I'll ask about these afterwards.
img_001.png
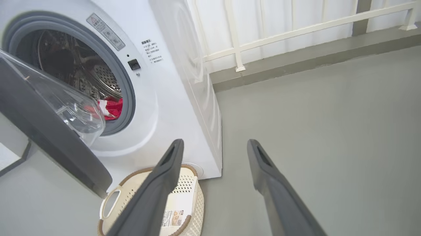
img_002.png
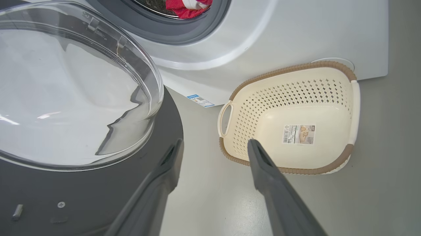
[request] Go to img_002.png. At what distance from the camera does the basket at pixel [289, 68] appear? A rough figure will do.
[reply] 379 mm
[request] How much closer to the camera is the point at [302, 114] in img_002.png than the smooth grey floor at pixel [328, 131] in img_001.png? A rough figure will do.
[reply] 200 mm
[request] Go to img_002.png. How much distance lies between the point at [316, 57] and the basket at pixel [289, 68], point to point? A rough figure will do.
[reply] 57 mm
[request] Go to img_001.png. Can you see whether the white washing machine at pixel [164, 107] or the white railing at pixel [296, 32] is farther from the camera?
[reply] the white railing
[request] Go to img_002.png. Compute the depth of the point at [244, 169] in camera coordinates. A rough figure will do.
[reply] 546 mm
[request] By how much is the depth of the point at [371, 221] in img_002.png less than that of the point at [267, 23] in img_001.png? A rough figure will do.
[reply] 871 mm
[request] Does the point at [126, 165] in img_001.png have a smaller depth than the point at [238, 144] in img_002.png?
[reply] no
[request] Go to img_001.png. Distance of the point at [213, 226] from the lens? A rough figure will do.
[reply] 513 mm
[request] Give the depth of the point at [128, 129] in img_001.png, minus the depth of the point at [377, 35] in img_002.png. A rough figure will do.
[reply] 250 mm
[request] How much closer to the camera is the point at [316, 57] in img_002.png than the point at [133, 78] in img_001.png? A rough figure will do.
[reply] 64 mm
